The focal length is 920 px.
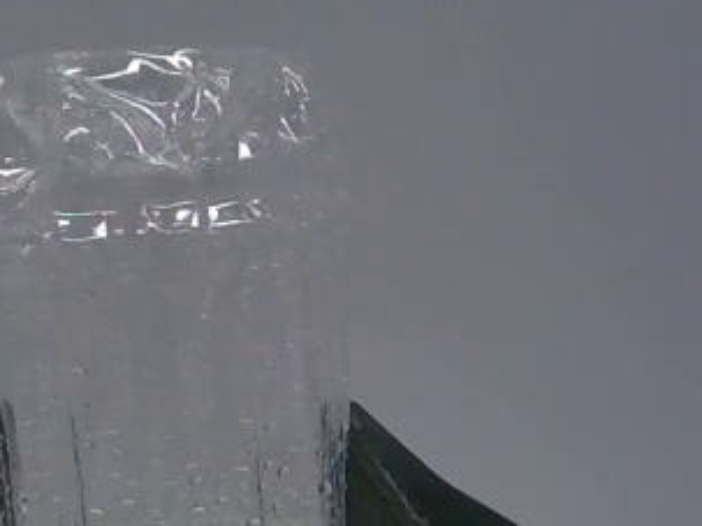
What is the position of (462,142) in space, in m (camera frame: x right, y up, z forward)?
(0.061, 0.068, 0.542)

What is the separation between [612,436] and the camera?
24.76 inches

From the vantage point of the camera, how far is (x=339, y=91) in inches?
20.96

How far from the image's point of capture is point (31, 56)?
20.94 inches

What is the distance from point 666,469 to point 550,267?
0.563 feet

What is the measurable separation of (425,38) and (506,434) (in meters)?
0.275

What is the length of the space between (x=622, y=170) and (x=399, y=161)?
122 millimetres

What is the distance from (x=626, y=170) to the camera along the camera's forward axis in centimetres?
54.2

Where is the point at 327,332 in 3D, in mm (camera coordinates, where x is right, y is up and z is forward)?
(-14, -40, 530)

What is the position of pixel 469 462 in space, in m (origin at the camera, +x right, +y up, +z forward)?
(0.081, -0.140, 0.652)

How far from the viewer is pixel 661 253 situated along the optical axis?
56.3 cm

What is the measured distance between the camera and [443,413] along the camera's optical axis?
0.635 meters

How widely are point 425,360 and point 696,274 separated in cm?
16.8

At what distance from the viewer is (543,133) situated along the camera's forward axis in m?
0.536

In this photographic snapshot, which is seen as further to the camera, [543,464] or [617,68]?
[543,464]

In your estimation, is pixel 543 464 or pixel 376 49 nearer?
pixel 376 49

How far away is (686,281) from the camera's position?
0.571m

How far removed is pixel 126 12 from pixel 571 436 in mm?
394

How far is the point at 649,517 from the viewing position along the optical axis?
2.155 feet

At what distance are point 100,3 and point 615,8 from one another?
0.277 m
